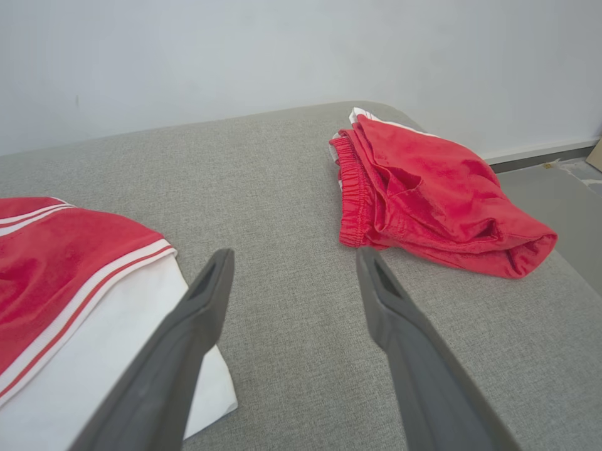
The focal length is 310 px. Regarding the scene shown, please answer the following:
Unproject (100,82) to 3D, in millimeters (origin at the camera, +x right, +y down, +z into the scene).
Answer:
(-306, -218, 473)

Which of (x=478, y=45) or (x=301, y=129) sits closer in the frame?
(x=301, y=129)

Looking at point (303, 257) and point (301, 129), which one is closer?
point (303, 257)

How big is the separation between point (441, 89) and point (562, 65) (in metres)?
0.30

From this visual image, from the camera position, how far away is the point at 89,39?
0.44m

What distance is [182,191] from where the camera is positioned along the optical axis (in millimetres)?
284

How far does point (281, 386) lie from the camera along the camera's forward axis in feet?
0.56

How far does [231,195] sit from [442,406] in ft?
0.82

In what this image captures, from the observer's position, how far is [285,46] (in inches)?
19.99

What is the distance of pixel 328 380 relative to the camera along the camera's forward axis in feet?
0.56

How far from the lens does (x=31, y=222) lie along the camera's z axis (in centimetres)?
21.5

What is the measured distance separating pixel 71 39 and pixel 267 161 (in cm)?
36.1

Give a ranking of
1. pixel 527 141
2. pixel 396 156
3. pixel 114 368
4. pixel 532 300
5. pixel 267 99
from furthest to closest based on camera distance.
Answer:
pixel 527 141 → pixel 267 99 → pixel 396 156 → pixel 532 300 → pixel 114 368

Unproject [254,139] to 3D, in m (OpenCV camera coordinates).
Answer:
(-0.053, -0.100, 0.359)

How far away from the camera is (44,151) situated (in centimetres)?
35.6

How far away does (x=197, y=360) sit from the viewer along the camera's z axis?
0.08 metres

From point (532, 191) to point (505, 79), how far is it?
342 mm
